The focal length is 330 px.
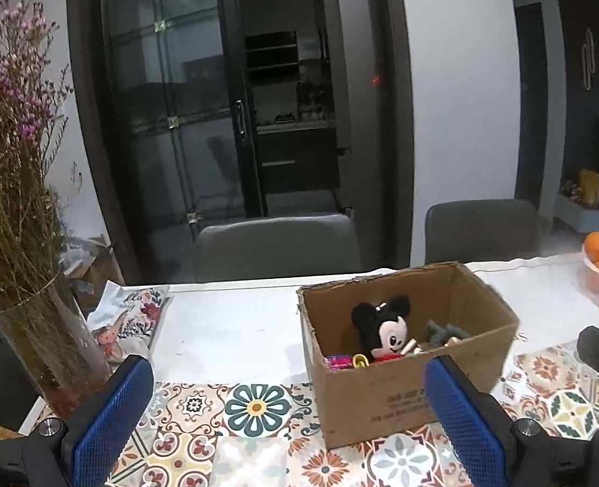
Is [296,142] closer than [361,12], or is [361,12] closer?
[361,12]

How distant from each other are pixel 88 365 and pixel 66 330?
0.063 meters

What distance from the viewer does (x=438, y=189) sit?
4.848 feet

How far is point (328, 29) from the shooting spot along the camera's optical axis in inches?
54.70

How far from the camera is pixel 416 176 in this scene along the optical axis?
4.783ft

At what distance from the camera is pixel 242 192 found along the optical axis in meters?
1.613

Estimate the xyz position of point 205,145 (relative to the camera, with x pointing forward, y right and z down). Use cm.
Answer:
(152.1, -45.7, -48.6)

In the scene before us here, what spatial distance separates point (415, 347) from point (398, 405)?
10.1cm

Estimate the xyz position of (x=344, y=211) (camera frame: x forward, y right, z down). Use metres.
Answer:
(1.841, 0.250, -0.180)

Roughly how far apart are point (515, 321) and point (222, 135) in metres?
1.471

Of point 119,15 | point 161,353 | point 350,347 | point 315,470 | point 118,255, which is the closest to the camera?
point 315,470

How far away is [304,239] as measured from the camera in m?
0.737

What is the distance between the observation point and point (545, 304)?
53.7 cm

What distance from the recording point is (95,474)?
58 mm

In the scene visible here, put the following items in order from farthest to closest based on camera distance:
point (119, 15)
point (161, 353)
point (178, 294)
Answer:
1. point (119, 15)
2. point (178, 294)
3. point (161, 353)

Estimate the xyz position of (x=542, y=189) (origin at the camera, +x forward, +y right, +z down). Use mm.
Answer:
(2477, 2298, -548)

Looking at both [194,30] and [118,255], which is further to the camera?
[118,255]

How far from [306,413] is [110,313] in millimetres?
402

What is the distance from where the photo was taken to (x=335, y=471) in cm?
32.0

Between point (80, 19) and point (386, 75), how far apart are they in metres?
1.551

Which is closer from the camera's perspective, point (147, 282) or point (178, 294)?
point (178, 294)

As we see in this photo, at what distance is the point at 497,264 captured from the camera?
2.257 ft

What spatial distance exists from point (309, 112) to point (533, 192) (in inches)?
99.06
